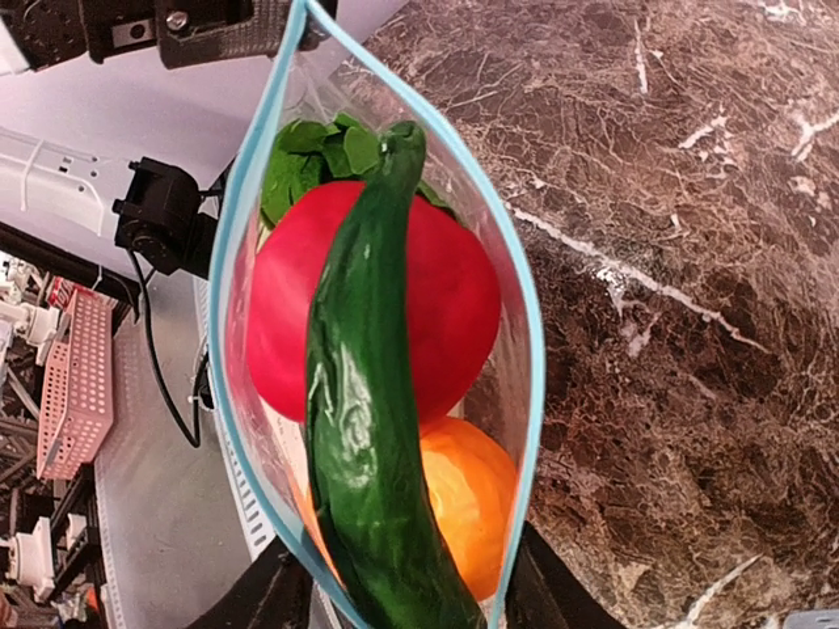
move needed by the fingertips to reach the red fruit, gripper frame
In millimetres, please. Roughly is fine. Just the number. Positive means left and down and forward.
[-11, -47, +40]

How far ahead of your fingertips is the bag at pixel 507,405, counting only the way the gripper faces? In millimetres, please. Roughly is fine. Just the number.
127

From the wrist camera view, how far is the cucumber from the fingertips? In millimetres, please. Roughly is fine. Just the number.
28

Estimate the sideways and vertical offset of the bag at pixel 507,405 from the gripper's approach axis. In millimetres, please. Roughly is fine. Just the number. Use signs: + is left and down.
[-53, +56]

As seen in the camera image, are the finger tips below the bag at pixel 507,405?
yes

